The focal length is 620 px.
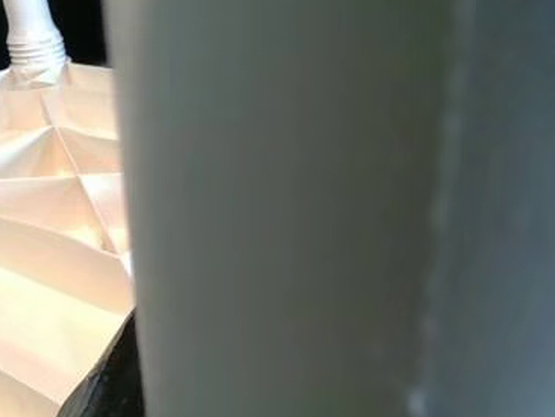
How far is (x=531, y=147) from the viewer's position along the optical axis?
0.164 ft

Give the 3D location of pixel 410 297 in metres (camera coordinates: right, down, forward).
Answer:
(0.012, 0.008, 0.054)

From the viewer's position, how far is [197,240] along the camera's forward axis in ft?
0.196

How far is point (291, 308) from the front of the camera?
0.188ft

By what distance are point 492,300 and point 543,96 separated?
18mm

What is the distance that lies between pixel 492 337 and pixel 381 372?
0.011m

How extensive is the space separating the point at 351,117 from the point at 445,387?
2.7 centimetres

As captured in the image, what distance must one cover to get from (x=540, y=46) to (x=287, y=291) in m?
0.030

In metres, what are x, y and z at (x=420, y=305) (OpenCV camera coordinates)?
(0.013, 0.009, 0.054)

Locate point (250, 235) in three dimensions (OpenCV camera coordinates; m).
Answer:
(-0.002, 0.003, 0.057)

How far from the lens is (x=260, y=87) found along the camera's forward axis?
53 mm

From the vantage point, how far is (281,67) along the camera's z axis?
0.052 meters

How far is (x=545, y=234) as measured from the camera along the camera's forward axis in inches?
2.05

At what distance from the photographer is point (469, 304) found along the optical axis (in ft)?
0.177

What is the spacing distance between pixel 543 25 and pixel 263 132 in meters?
0.024

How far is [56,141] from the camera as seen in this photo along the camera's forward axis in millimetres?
375

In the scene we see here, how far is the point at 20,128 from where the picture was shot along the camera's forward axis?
418 mm
